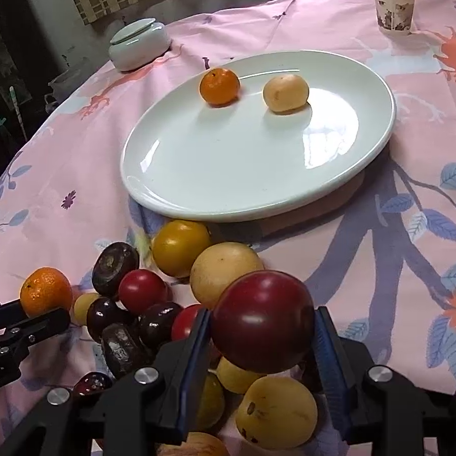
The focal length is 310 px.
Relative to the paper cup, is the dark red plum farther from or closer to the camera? closer
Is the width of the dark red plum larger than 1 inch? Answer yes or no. yes
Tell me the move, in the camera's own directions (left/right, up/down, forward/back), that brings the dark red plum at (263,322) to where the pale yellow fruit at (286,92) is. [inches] right 0.8 inches / up 6.5 inches / forward 6.7 inches
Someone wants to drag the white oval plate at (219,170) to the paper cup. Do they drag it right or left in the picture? right
